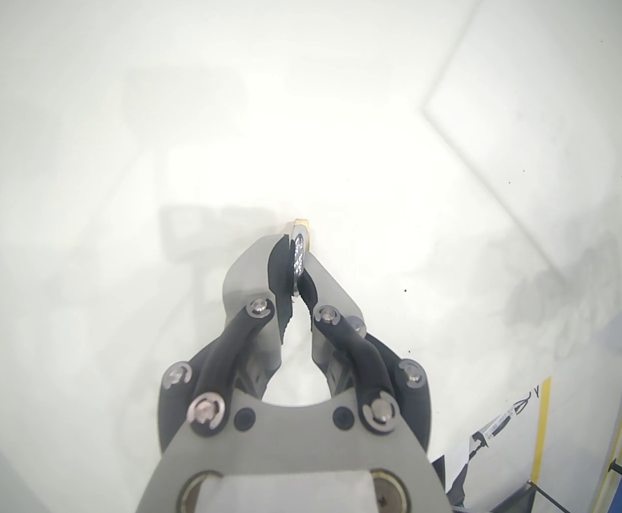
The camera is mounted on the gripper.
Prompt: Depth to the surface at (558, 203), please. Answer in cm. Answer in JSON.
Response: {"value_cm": 26.4}

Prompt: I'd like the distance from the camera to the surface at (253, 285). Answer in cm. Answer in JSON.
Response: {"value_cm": 9.7}

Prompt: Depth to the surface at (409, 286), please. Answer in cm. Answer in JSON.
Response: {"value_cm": 21.3}

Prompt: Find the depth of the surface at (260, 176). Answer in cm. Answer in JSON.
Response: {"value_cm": 15.9}

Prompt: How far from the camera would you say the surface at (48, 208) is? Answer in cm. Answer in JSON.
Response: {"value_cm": 12.3}

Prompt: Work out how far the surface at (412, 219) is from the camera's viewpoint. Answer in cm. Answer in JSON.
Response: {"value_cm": 20.3}

